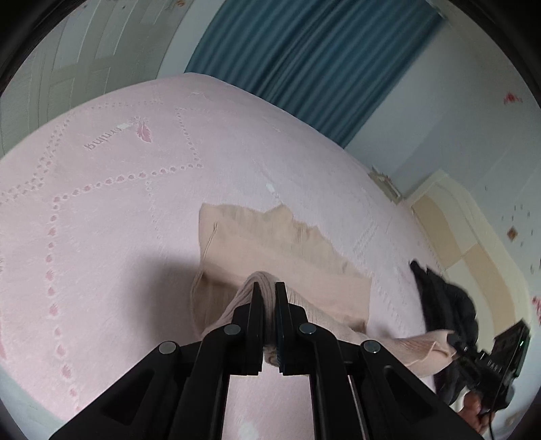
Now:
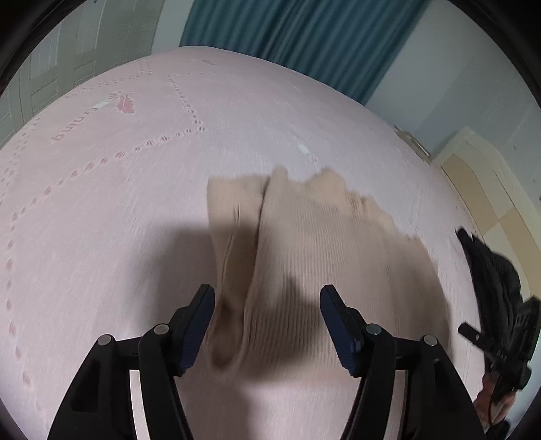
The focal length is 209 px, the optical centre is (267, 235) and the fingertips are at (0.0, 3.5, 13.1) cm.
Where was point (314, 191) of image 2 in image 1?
[269, 219]
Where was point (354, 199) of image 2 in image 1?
[300, 228]
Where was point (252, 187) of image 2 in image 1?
[228, 212]
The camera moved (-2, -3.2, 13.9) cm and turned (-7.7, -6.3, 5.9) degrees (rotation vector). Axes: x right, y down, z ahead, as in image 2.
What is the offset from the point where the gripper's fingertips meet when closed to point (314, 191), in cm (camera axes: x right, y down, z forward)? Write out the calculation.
Same point in image 1: (269, 219)
Lens distortion: too large to triangulate
Depth ~ 28.2 cm
Right of the camera ~ 6.6 cm
Down from the camera ~ -6.1 cm
Offset = (right, down, depth) - fingertips = (6.6, -6.1, 28.2) - (0.0, 3.5, 13.1) = (6.6, -9.6, 15.1) cm
Is that point where the fingertips would close? no
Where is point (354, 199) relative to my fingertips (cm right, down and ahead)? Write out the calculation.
Same point in image 1: (300, 228)
Lens distortion: too large to triangulate
Depth ~ 30.7 cm
Right of the camera ~ 13.7 cm
Down from the camera ~ -5.6 cm
Offset = (right, down, depth) - fingertips = (13.7, -5.6, 30.7) - (0.0, 3.5, 13.1) = (13.7, -9.1, 17.6) cm
Is that point where the fingertips would close? no
